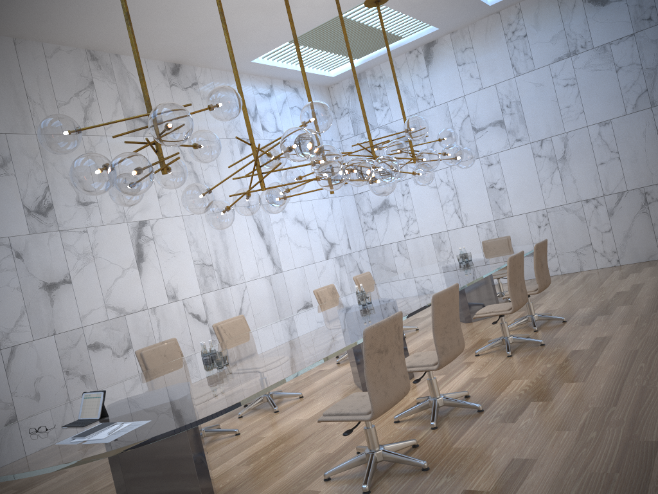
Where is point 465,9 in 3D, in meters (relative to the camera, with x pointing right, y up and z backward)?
(2.40, 4.17, -10.00)

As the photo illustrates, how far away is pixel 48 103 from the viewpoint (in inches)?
291

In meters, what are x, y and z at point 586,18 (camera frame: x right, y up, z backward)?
(4.40, 3.90, -9.74)

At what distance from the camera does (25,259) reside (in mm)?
6786

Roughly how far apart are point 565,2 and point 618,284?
5048mm

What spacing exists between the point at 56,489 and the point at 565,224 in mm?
8966

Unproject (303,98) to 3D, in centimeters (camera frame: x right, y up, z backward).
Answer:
(-54, 314, -1202)

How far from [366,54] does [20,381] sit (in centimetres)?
855

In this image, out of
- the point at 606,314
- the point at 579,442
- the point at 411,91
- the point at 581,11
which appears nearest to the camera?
the point at 579,442

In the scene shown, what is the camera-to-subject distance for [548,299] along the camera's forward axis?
8.43 meters

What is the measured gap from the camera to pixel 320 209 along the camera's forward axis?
1174cm

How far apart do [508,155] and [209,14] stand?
238 inches

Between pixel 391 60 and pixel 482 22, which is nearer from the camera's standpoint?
pixel 391 60

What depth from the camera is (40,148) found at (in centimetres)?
720

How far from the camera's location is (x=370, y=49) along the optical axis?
37.1 ft

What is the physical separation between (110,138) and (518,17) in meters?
7.41

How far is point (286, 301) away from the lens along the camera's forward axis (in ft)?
34.0

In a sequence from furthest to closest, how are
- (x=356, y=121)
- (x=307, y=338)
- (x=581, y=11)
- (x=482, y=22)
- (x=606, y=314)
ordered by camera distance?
(x=356, y=121)
(x=482, y=22)
(x=581, y=11)
(x=606, y=314)
(x=307, y=338)

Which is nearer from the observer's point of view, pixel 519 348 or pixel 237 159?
pixel 519 348

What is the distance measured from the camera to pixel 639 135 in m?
9.53

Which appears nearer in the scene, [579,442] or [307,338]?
[579,442]

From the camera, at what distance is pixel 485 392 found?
4884 millimetres

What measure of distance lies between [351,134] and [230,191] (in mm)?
3984
